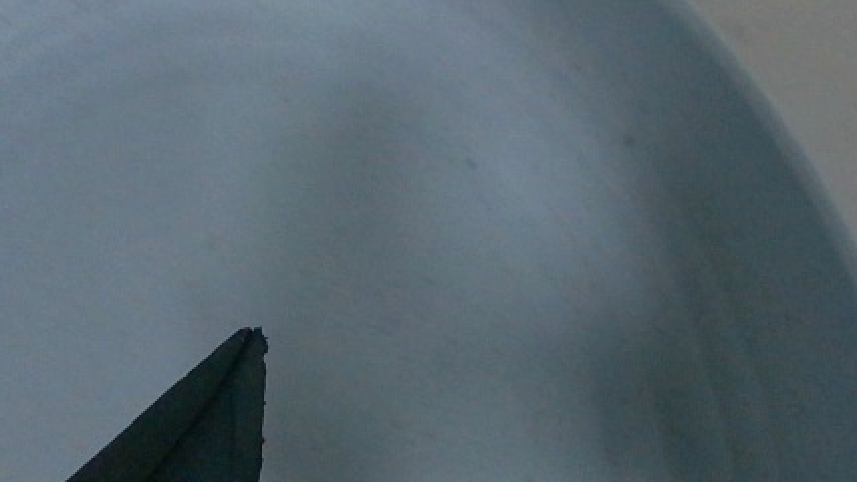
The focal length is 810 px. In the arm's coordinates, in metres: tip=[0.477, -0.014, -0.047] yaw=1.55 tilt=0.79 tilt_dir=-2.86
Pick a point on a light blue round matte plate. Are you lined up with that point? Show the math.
Light blue round matte plate: pixel (208, 67)
Going straight down, the gripper lands at: (591, 333)
Offset right in the picture: about -0.069 m
Offset up in the picture: about 0.046 m
Picture right, in the arm's axes = (cos(yaw), sin(yaw)) = (cos(1.55), sin(1.55)) = (0.021, 1.000)
Picture up, in the arm's axes = (-sin(yaw), cos(yaw)) = (-1.000, 0.021)
Move = offset right * picture right + offset up * picture up = -0.069 * (0.021, 1.000) + 0.046 * (-1.000, 0.021) = (-0.047, -0.068) m
Target = tip + move = (0.477, -0.014) + (-0.047, -0.068) = (0.430, -0.082) m
Distance to move = sqrt((-0.047)^2 + (-0.068)^2) = 0.083 m
Lined up (within 0.02 m)? 0.083 >= 0.02, so no
